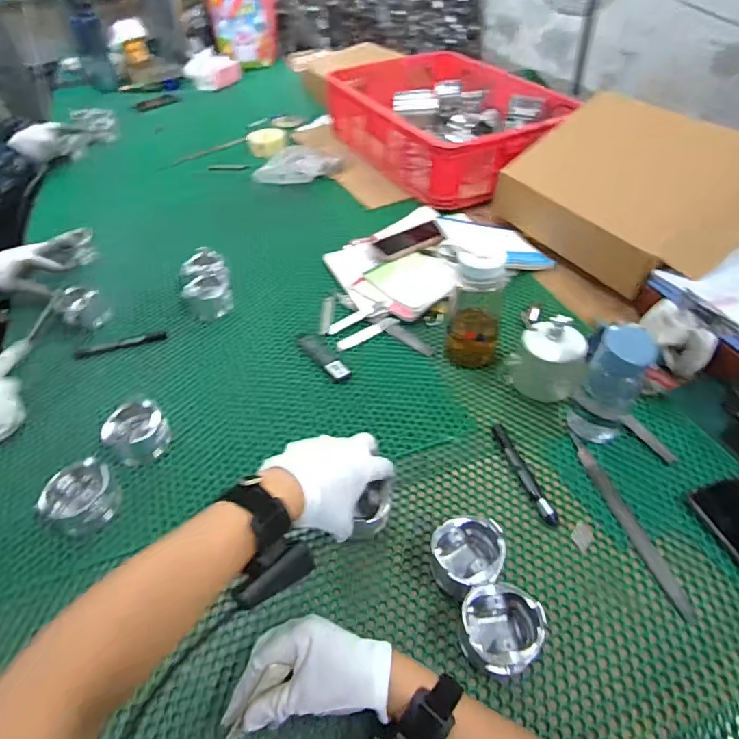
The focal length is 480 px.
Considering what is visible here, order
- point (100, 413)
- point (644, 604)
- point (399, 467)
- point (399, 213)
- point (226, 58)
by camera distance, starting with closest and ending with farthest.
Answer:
point (644, 604) → point (399, 467) → point (100, 413) → point (399, 213) → point (226, 58)

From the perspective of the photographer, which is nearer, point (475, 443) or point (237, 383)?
point (475, 443)

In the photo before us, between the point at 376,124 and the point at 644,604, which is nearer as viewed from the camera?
the point at 644,604

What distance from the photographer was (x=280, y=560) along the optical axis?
40.6 cm

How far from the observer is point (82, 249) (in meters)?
0.940

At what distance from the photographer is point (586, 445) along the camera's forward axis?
2.026 feet

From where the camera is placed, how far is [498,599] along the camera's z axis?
0.456m

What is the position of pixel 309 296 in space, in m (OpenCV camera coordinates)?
(-0.107, -0.130, 0.856)

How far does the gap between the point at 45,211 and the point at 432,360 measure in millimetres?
1010

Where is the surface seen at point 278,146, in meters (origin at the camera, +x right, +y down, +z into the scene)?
(-0.239, -0.583, 1.252)

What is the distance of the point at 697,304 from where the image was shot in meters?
0.680

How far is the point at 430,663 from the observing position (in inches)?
18.17

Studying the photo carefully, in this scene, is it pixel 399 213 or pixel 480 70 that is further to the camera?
pixel 480 70

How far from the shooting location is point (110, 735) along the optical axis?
42.8 centimetres

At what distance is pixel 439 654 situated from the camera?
18.31 inches

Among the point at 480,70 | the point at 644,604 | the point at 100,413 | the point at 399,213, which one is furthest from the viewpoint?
the point at 480,70

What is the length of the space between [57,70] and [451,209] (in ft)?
6.037

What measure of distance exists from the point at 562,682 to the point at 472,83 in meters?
1.381

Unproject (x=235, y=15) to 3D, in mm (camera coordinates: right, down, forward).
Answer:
(-484, -1280, 1728)

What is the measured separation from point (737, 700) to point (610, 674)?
108 mm

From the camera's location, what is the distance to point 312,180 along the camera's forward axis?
3.653 ft

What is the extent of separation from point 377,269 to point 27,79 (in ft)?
5.169

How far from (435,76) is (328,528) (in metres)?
1.342
